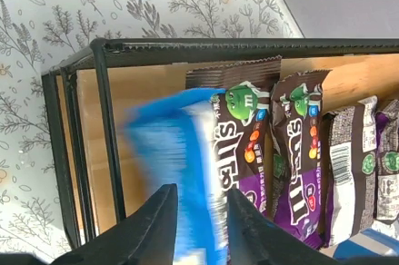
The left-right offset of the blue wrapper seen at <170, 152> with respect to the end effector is 0.016 m to the left.
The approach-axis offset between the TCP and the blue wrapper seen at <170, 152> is 0.033 m.
